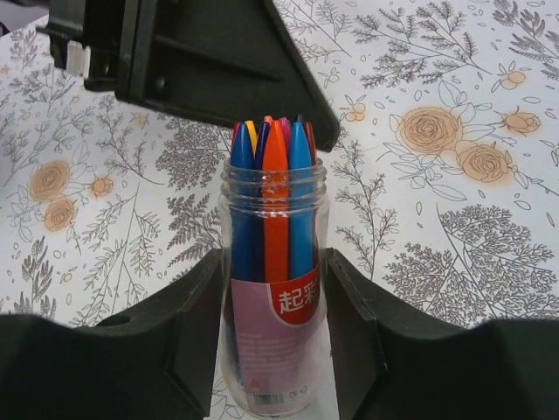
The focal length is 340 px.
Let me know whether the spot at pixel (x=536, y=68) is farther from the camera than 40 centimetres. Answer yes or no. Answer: No.
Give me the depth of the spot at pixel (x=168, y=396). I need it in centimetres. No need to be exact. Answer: 7 centimetres.
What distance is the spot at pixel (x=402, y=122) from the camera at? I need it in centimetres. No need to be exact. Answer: 24 centimetres.
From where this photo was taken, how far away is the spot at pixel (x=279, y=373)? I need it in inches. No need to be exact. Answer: 5 inches.
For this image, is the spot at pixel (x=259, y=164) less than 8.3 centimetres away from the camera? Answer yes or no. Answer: No.
